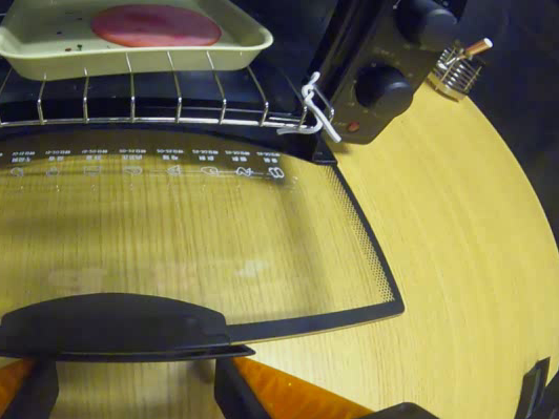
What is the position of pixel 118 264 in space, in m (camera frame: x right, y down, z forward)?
(-0.084, 0.034, 0.166)

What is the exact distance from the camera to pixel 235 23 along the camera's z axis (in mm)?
198

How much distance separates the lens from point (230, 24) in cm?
20.1

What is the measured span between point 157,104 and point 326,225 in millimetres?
143

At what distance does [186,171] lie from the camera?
0.218 m

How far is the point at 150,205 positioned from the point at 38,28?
157 millimetres

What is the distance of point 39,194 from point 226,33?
0.173m

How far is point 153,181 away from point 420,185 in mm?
244

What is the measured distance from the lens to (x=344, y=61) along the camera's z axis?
0.634 ft

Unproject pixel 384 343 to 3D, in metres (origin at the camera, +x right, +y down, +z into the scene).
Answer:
(0.079, 0.096, 0.209)

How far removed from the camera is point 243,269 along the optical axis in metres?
0.195

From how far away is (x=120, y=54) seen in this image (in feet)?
0.449

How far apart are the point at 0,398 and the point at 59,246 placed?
4.25 inches

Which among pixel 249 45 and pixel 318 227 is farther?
pixel 318 227

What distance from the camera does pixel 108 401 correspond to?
0.126 meters

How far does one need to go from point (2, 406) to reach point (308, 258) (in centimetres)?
18.8

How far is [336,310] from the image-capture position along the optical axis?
20.5 cm

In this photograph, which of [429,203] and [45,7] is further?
[429,203]

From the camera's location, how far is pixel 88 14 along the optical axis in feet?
0.582

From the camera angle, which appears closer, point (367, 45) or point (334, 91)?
point (367, 45)

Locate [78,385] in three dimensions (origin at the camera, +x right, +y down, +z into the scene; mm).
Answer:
(-87, 100, 124)
